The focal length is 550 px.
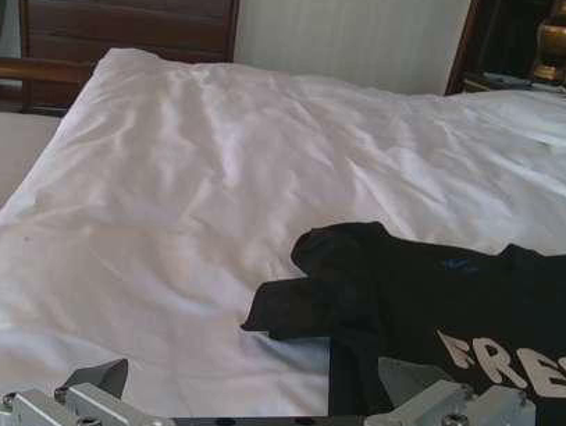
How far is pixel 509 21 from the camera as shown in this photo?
3.649 metres

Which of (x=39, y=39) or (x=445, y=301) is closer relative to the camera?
(x=445, y=301)

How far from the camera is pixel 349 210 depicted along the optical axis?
0.734 m

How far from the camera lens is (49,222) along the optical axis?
486 millimetres

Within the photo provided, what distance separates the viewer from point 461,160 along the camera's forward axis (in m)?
1.034

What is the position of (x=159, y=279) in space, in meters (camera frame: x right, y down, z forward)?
(-0.107, 0.057, 0.466)

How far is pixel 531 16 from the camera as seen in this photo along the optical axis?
3.565m

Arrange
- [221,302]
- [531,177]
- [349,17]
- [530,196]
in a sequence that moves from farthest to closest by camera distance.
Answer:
[349,17], [531,177], [530,196], [221,302]

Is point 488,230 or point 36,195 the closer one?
point 36,195

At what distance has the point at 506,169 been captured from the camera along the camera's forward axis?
107.1 cm

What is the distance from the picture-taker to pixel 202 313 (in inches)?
17.55

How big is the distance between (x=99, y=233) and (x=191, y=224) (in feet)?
0.394

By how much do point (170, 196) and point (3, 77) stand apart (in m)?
1.143

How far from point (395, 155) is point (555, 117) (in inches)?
24.83

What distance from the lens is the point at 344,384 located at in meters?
0.386

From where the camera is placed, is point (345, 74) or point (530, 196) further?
point (345, 74)

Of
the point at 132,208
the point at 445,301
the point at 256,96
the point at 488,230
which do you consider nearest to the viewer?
the point at 445,301

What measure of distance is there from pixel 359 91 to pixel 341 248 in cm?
114.3

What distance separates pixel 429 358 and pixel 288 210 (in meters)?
0.297

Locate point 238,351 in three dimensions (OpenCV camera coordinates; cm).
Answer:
(-3.4, 10.6, 41.5)

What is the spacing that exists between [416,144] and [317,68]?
2.685m

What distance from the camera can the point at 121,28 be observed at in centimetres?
285.8

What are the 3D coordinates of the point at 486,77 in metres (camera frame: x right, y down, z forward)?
(0.884, -0.593, 2.548)
